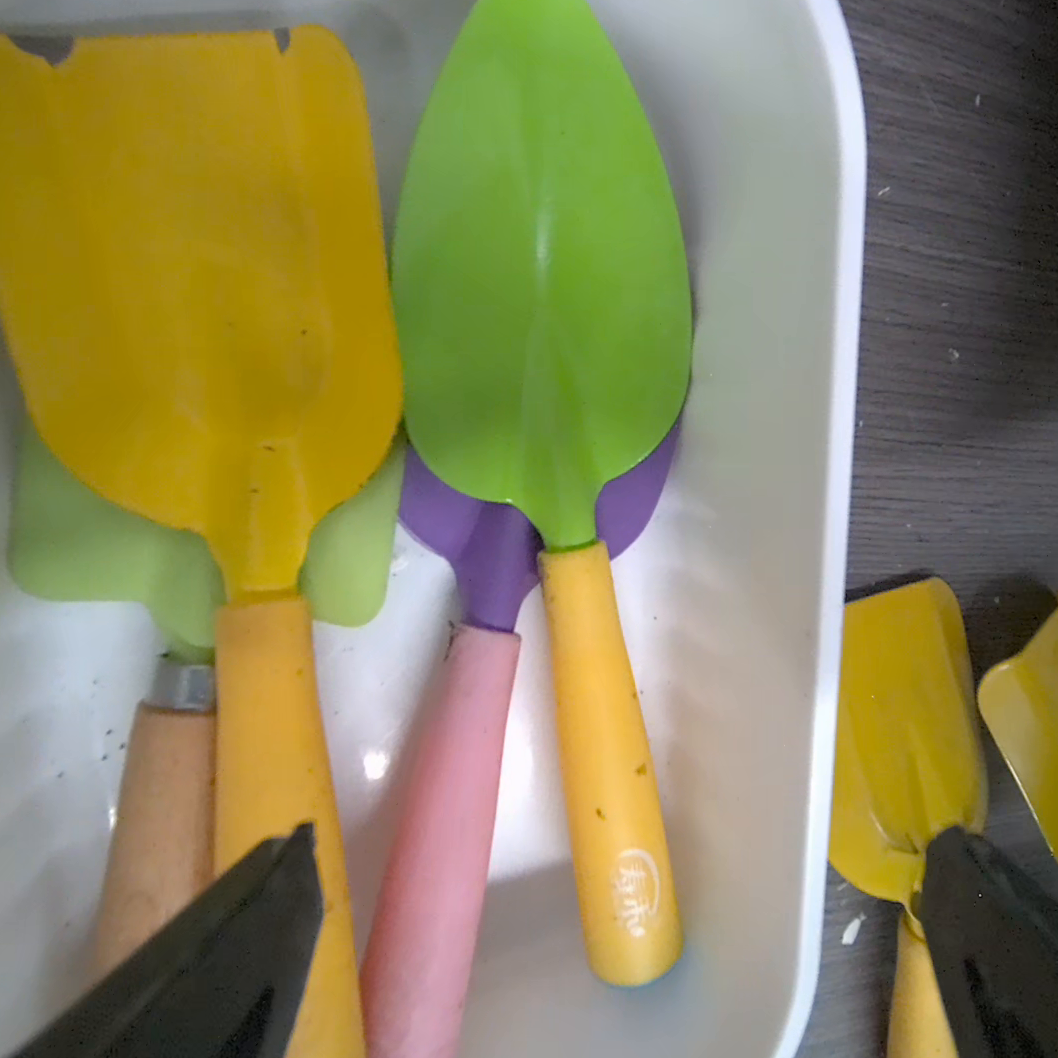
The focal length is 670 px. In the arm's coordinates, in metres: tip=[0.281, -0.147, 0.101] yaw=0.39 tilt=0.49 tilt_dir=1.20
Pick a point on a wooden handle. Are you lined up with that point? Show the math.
Wooden handle: pixel (150, 804)
Spot straight below the gripper: (510, 704)
Offset right in the image ≈ -0.072 m
Offset up in the image ≈ -0.008 m
Image right, in the arm's axes = (cos(yaw), sin(yaw)) = (cos(0.39), sin(0.39)) = (0.925, 0.380)
Image up, in the arm's axes = (-sin(yaw), cos(yaw)) = (-0.380, 0.925)
Move = offset right × image right + offset up × image up = -0.072 × (0.925, 0.380) + (-0.008) × (-0.380, 0.925) = (-0.064, -0.035) m
New position = tip + move = (0.281, -0.147) + (-0.064, -0.035) = (0.217, -0.182) m
Distance to move = √((-0.064)² + (-0.035)²) = 0.073 m
Lined up (within 0.02 m)? 0.073 ≥ 0.02, so no
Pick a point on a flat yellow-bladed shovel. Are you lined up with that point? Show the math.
Flat yellow-bladed shovel: pixel (180, 286)
Spot straight below the gripper: (510, 704)
Offset right in the image ≈ -0.060 m
Offset up in the image ≈ 0.085 m
Image right, in the arm's axes = (cos(yaw), sin(yaw)) = (cos(0.39), sin(0.39)) = (0.925, 0.380)
Image up, in the arm's axes = (-sin(yaw), cos(yaw)) = (-0.380, 0.925)
Move = offset right × image right + offset up × image up = -0.060 × (0.925, 0.380) + 0.085 × (-0.380, 0.925) = (-0.088, 0.056) m
New position = tip + move = (0.281, -0.147) + (-0.088, 0.056) = (0.193, -0.091) m
Distance to move = √((-0.088)² + 0.056²) = 0.104 m
Lined up (within 0.02 m)? 0.104 ≥ 0.02, so no
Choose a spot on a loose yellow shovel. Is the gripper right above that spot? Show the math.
Loose yellow shovel: pixel (905, 730)
Spot straight below the gripper: (510, 704)
Offset right in the image ≈ 0.122 m
Offset up in the image ≈ -0.029 m
Image right, in the arm's axes = (cos(yaw), sin(yaw)) = (cos(0.39), sin(0.39)) = (0.925, 0.380)
Image up, in the arm's axes = (-sin(yaw), cos(yaw)) = (-0.380, 0.925)
Move = offset right × image right + offset up × image up = 0.122 × (0.925, 0.380) + (-0.029) × (-0.380, 0.925) = (0.124, 0.020) m
New position = tip + move = (0.281, -0.147) + (0.124, 0.020) = (0.405, -0.127) m
Distance to move = √(0.124² + 0.020²) = 0.126 m
Lined up (within 0.02 m)? 0.126 ≥ 0.02, so no
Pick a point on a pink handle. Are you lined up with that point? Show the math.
Pink handle: pixel (454, 804)
Spot straight below the gripper: (510, 704)
Offset right in the image ≈ -0.014 m
Offset up in the image ≈ -0.018 m
Image right, in the arm's axes = (cos(yaw), sin(yaw)) = (cos(0.39), sin(0.39)) = (0.925, 0.380)
Image up, in the arm's axes = (-sin(yaw), cos(yaw)) = (-0.380, 0.925)
Move = offset right × image right + offset up × image up = -0.014 × (0.925, 0.380) + (-0.018) × (-0.380, 0.925) = (-0.006, -0.022) m
New position = tip + move = (0.281, -0.147) + (-0.006, -0.022) = (0.275, -0.169) m
Distance to move = √((-0.006)² + (-0.022)²) = 0.023 m
Lined up (within 0.02 m)? 0.023 ≥ 0.02, so no
